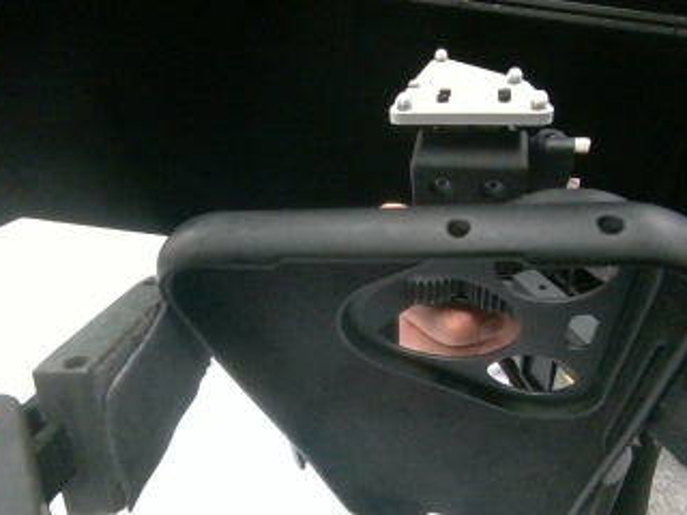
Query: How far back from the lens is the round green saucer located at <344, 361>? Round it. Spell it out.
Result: no round green saucer in this image
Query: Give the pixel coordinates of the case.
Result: <331, 387>
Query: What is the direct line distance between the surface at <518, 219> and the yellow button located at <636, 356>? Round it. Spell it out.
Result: no yellow button in view
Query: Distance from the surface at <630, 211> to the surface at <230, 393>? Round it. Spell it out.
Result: twenty-eight centimetres
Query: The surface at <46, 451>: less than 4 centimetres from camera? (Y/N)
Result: N
